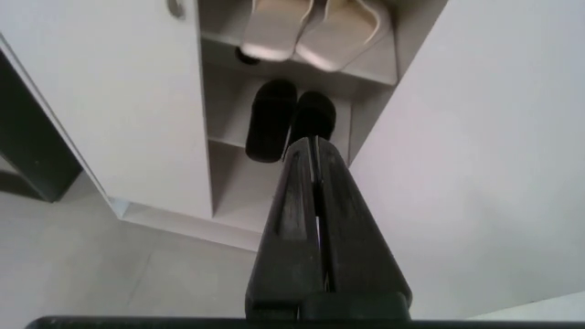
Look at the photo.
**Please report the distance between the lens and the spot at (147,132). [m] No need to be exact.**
0.54

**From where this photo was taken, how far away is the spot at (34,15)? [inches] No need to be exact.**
16

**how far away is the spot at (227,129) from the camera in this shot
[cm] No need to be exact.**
59

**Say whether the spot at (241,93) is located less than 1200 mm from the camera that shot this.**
yes

